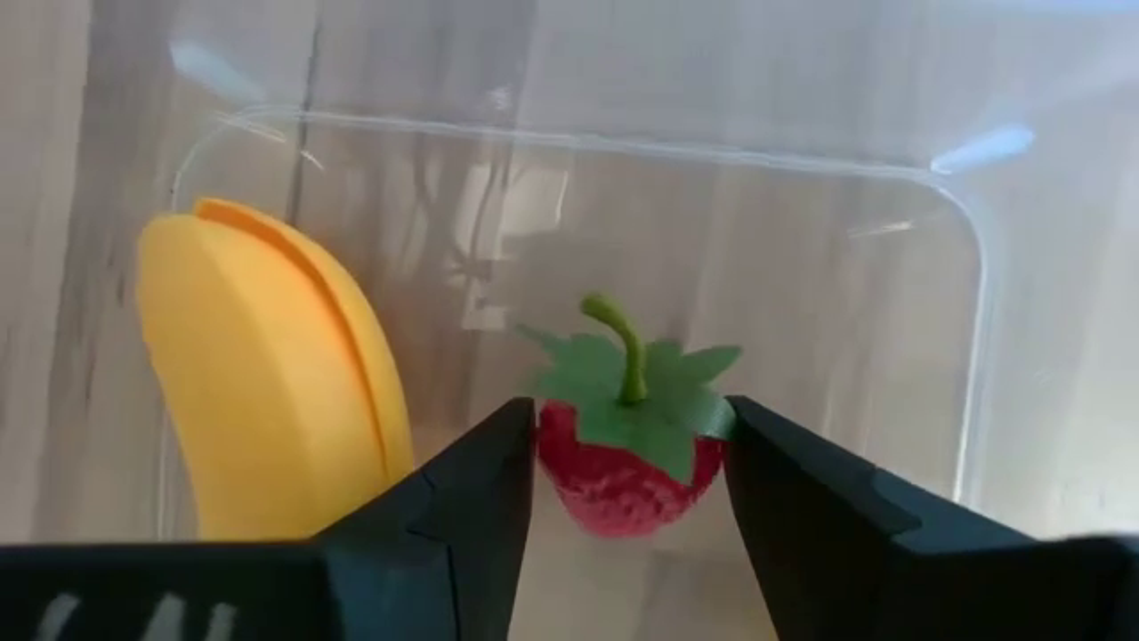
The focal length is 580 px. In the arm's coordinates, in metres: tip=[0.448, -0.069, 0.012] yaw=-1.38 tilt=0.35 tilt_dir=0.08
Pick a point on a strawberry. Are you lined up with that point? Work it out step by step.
Strawberry: pixel (629, 444)
Where the gripper would land: (630, 421)
Gap right in the picture ≈ -0.002 m
Gap up in the picture ≈ -0.001 m
Picture right, in the arm's axes = (cos(yaw), sin(yaw)) = (cos(-1.38), sin(-1.38)) = (0.190, -0.982)
Picture up, in the arm's axes = (-sin(yaw), cos(yaw)) = (0.982, 0.190)
Move = gap right × picture right + gap up × picture up = -0.002 × (0.190, -0.982) + (-0.001) × (0.982, 0.190) = (-0.001, 0.002) m
Goal = tip + move = (0.448, -0.069) + (-0.001, 0.002) = (0.447, -0.067) m
Length of the move = √((-0.001)² + 0.002²) = 0.002 m
Lined up (within 0.02 m)? 0.002 < 0.02, so yes
